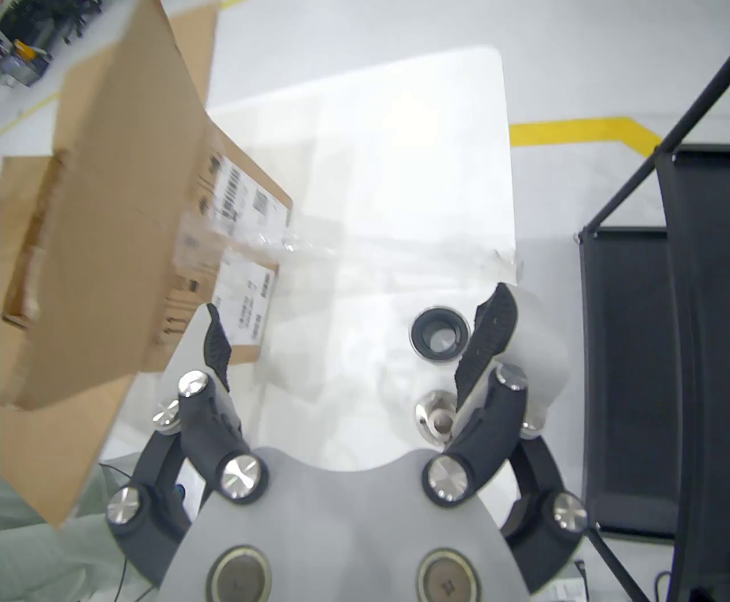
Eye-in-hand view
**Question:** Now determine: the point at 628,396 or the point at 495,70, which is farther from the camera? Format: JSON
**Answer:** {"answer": "point at 628,396"}

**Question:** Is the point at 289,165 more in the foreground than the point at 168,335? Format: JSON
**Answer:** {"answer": false}

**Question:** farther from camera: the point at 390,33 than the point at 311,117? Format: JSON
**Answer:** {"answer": true}

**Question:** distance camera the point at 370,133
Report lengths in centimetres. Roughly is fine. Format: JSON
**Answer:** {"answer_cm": 38}

